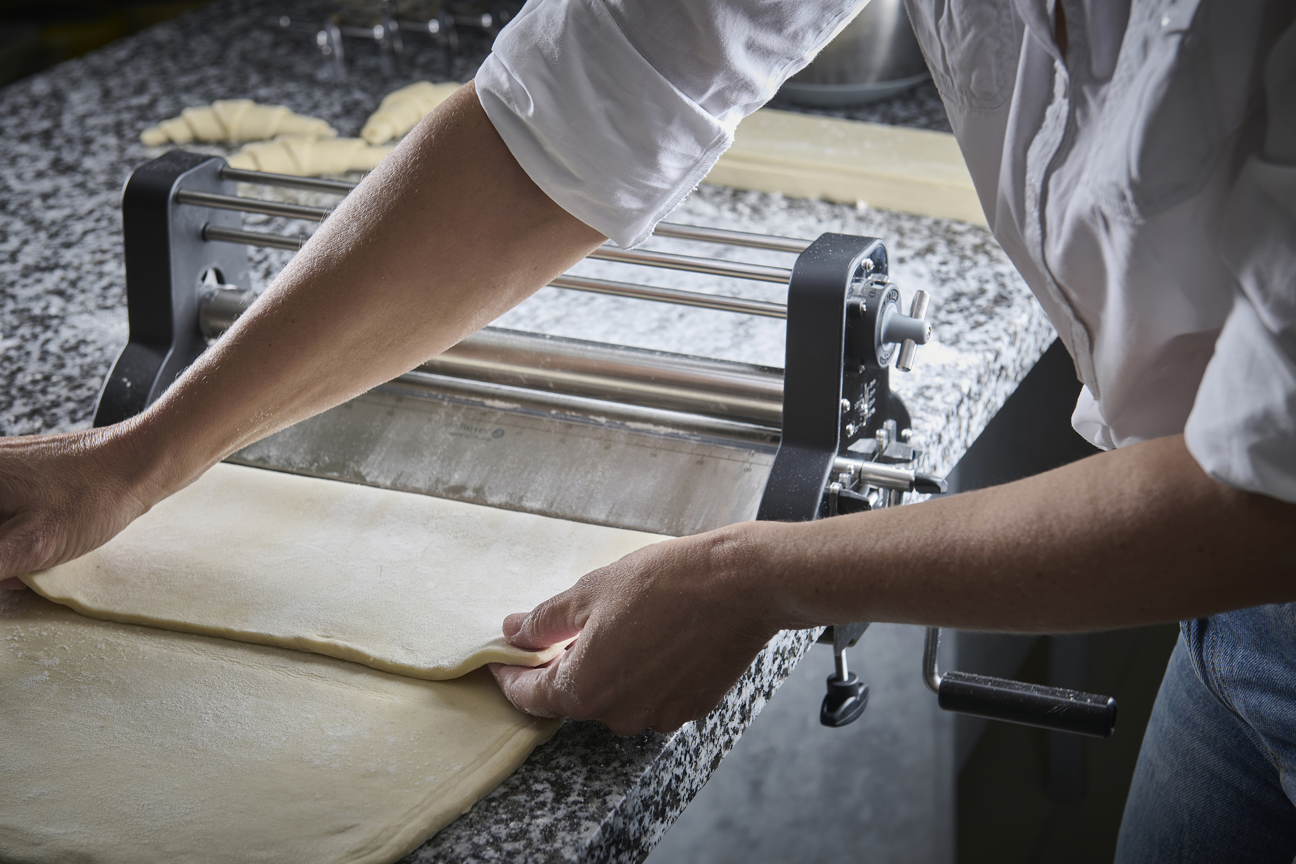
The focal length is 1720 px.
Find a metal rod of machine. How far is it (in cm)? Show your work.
Location: (661, 230)
Opposite edges: (220, 172), (806, 245)
Apparent size = √((806 - 220)² + (245 - 172)²) = 591 px
Real size ≈ 30.5 cm
Distance = focal length × real size / apparent size = 1720 × 30.5 / 591 = 88.8 cm
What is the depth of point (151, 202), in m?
0.870
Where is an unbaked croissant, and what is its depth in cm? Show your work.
Location: (233, 124)
Opposite edges: (140, 132), (332, 127)
Apparent size = √((332 - 140)² + (132 - 127)²) = 192 px
Real size ≈ 13.9 cm
Distance = focal length × real size / apparent size = 1720 × 13.9 / 192 = 124.5 cm
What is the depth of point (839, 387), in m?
0.770
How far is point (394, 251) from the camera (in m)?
0.760
